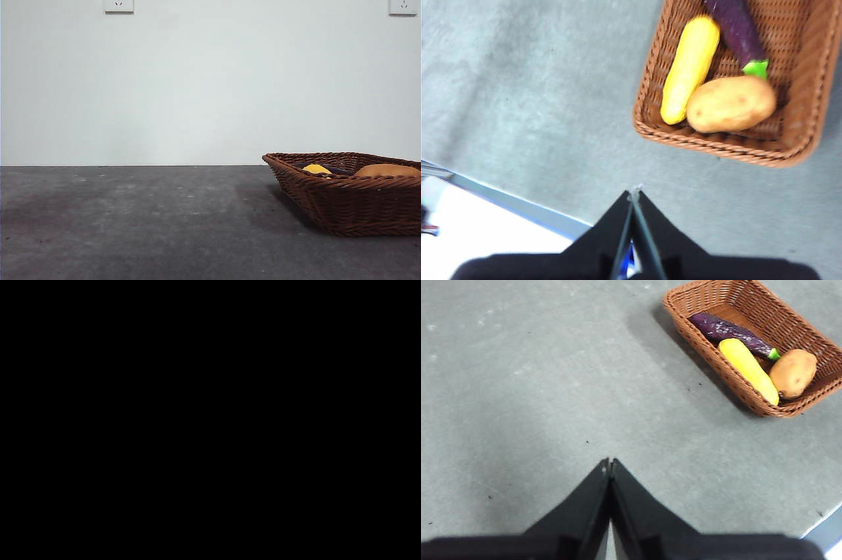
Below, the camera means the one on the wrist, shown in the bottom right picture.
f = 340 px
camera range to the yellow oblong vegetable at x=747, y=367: 50.9 centimetres
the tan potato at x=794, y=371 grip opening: 7.7 centimetres
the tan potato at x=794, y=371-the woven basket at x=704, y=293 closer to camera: The tan potato
